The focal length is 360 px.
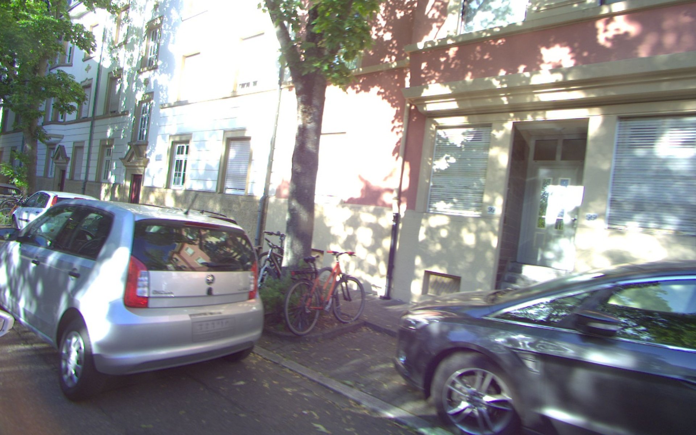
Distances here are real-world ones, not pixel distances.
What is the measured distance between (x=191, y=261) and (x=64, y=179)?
21.8 m

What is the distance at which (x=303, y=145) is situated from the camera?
5376 mm

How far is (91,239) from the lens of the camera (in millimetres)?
3106

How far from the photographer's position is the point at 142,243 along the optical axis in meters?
2.82

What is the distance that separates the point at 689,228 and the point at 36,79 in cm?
1885

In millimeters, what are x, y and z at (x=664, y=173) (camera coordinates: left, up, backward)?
(-4730, 784, -5372)

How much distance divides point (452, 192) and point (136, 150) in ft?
43.9

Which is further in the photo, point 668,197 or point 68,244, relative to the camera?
point 668,197

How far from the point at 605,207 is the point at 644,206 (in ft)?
1.65

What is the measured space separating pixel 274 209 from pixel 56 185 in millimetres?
18180

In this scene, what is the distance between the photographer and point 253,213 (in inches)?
409

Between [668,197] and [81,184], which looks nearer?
[668,197]

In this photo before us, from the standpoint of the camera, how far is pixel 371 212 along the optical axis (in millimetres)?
8092

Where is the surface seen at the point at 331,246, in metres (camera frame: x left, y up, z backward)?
(0.43, -0.44, -8.69)

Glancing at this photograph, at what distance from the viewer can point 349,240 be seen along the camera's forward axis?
8.41 meters

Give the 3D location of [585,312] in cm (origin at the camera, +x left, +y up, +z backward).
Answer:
(-160, -56, -242)

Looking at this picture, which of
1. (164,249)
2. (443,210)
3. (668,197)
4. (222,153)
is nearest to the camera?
(164,249)

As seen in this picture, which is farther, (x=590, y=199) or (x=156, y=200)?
(x=156, y=200)

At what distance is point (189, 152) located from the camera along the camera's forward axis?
1267 cm

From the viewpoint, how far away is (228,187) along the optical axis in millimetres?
11584

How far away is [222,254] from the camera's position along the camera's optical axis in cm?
326

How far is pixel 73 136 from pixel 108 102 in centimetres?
406

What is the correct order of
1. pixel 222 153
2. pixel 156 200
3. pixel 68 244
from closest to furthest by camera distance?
pixel 68 244
pixel 222 153
pixel 156 200
